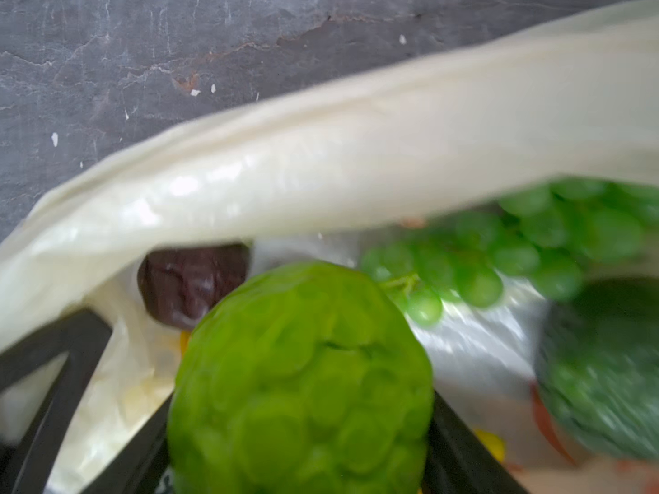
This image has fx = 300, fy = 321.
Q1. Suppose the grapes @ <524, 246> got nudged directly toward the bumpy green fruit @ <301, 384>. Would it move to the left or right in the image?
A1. left

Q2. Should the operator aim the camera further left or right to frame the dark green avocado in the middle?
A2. right

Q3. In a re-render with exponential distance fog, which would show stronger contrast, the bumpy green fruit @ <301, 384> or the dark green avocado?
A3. the bumpy green fruit

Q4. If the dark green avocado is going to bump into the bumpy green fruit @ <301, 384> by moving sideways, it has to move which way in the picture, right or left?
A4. left

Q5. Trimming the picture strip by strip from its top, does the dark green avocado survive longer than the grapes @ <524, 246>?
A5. yes

